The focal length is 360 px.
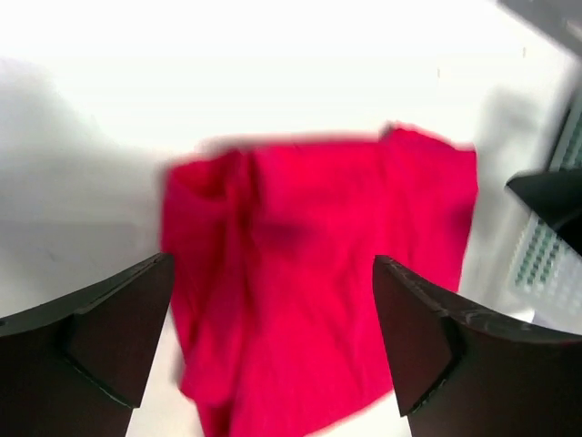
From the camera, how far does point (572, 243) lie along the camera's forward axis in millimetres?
275

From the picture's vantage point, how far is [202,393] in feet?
0.72

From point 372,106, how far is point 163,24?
152 mm

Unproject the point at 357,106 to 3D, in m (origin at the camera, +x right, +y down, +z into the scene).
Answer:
(0.052, -0.081, 0.251)

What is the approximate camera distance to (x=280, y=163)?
18.8 centimetres

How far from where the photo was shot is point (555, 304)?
0.42 metres

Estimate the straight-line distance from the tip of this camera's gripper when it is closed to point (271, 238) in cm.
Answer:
5.4

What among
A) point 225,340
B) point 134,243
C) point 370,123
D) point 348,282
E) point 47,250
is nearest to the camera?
point 47,250

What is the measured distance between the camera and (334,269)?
228 mm

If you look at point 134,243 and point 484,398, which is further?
point 134,243

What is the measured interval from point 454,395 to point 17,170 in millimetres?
184

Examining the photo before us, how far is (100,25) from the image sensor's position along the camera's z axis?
156 millimetres

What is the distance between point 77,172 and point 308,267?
0.441 ft

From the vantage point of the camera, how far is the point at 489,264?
1.492 ft

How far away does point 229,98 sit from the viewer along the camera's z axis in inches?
7.83

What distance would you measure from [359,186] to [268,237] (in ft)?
0.20

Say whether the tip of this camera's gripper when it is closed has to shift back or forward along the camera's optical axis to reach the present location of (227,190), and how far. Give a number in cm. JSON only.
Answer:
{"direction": "forward", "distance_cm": 4.1}

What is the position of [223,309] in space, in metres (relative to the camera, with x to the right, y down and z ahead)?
(-0.036, 0.051, 0.211)

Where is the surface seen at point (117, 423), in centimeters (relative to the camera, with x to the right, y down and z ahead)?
(-4.8, 5.8, 10.2)

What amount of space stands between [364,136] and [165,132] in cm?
14.5

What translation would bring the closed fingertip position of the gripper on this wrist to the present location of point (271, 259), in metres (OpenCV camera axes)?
(-0.002, 0.005, 0.058)

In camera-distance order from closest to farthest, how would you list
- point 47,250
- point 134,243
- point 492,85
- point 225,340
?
1. point 47,250
2. point 134,243
3. point 225,340
4. point 492,85

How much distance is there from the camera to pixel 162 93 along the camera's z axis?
179mm

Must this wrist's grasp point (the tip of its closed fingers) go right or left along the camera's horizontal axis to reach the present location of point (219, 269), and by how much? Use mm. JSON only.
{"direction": "left", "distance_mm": 32}

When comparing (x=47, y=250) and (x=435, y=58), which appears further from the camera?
(x=435, y=58)

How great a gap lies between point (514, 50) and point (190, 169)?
1.092 feet

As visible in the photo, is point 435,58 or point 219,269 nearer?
point 219,269
